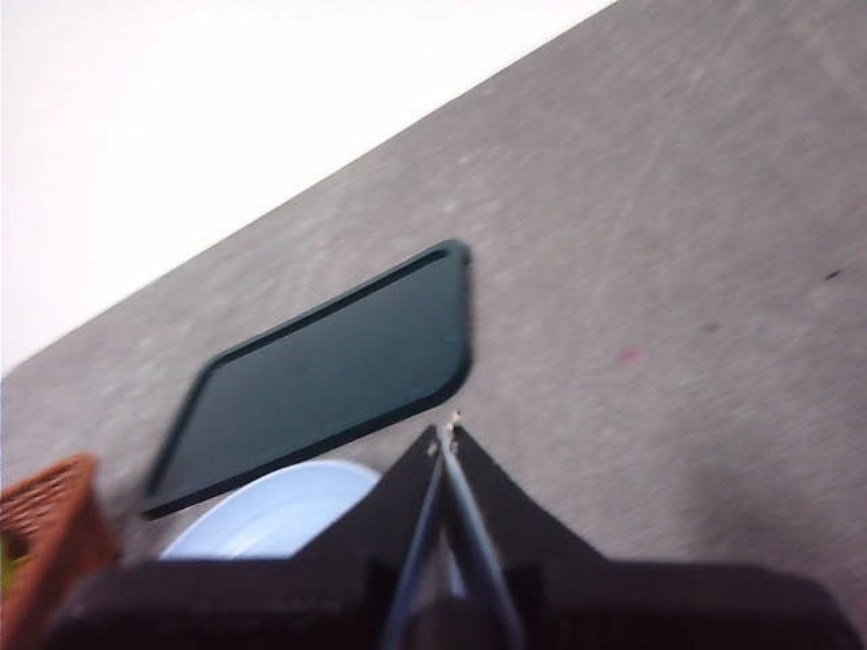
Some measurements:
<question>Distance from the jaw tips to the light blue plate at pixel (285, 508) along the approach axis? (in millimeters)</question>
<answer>The approach depth from the fingertips to the light blue plate at pixel (285, 508) is about 164 mm.</answer>
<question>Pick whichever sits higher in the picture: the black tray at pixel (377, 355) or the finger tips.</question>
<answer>In the picture, the black tray at pixel (377, 355) appears higher than the finger tips.</answer>
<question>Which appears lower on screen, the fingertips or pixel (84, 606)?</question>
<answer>Pixel (84, 606) is lower in the shot.</answer>
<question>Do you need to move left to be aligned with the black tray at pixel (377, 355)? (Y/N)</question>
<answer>Y.</answer>
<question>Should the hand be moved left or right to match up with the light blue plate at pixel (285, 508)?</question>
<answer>With the gripper as reference, the light blue plate at pixel (285, 508) sits to the left.</answer>
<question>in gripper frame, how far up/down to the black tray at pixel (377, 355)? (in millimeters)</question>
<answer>The up/down offset of the black tray at pixel (377, 355) from the tool axis, in the end effector's frame, is 89 mm down.</answer>
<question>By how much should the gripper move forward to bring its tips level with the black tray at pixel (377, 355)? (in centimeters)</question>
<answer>Ignoring sideways offset, the black tray at pixel (377, 355) is ahead of the fingertips along the approach axis by 25.4 cm.</answer>
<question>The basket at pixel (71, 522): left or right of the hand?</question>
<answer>The lateral correction needed for the basket at pixel (71, 522) is to the left.</answer>
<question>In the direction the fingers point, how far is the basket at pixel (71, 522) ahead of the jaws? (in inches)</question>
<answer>The along-axis distance from the fingertips to the basket at pixel (71, 522) works out to 7.1 in.</answer>
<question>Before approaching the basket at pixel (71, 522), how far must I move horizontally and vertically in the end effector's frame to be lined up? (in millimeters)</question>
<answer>The alignment correction needed for the basket at pixel (71, 522) in the gripper's own frame is 212 mm left and 159 mm down.</answer>
